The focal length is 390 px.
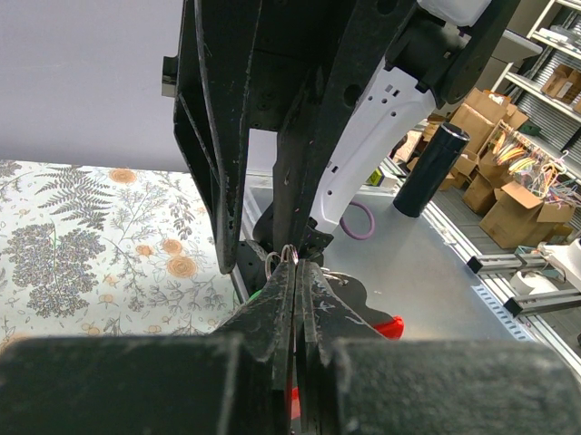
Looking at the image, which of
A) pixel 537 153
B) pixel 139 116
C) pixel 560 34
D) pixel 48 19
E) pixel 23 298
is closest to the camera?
pixel 23 298

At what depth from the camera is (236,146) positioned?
0.472 feet

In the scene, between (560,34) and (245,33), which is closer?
(245,33)

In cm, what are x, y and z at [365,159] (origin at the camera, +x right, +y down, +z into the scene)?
(8.2, -6.4, 42.5)

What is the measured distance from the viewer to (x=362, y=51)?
0.137 metres

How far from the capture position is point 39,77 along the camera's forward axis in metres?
0.560

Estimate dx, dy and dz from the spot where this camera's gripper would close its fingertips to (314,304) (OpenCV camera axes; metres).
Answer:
(0.002, 0.002, -0.052)

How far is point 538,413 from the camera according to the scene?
0.093 feet

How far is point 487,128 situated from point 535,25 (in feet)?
4.211

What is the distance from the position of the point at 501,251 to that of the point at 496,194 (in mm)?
440

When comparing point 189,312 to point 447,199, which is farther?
point 447,199

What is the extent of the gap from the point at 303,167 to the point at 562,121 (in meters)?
4.344

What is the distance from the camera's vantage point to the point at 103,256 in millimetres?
512

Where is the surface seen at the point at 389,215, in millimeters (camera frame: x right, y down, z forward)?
(219, -5, 851)

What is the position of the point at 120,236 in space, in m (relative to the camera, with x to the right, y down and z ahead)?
(-0.235, 0.026, 0.548)

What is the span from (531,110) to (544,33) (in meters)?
0.696

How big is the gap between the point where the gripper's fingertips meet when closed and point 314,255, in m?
0.301

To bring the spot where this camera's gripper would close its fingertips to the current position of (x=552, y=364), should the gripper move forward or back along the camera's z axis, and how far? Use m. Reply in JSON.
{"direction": "back", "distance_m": 0.118}

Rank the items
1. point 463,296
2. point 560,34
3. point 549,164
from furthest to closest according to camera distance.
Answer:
point 560,34 > point 549,164 > point 463,296

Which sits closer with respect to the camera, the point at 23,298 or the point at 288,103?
the point at 288,103

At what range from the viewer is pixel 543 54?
3.653 metres

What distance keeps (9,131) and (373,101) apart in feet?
1.746

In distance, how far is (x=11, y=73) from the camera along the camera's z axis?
1.787ft

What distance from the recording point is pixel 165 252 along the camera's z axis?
0.552 m

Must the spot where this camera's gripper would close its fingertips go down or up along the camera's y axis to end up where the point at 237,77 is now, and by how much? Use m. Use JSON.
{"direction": "up", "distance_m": 0.068}

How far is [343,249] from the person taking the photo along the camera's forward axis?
692 mm

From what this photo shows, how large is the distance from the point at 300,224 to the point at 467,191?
11.283 feet
